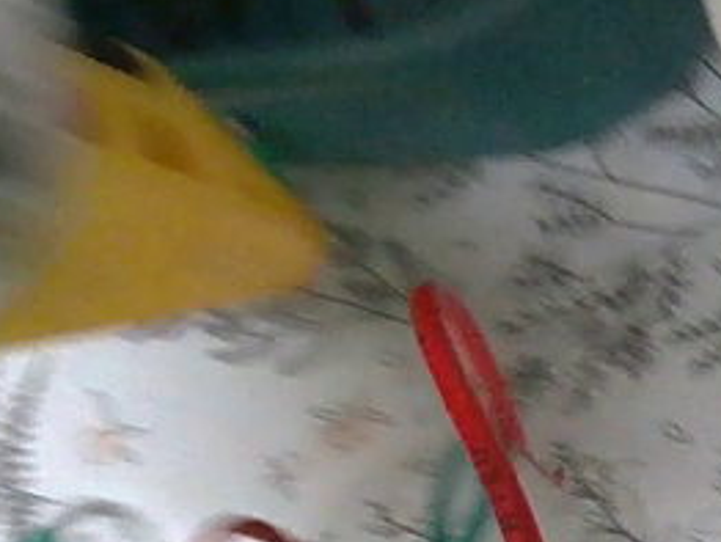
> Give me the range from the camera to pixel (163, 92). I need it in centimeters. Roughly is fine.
16 centimeters.
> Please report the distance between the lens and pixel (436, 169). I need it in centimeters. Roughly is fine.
23 centimeters.
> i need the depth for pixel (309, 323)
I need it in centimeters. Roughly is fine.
23 centimeters.
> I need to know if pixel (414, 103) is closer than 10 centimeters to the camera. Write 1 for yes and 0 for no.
0
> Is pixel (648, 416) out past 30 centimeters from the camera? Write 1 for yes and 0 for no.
0
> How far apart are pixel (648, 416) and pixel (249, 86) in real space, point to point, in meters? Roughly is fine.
0.09 meters.
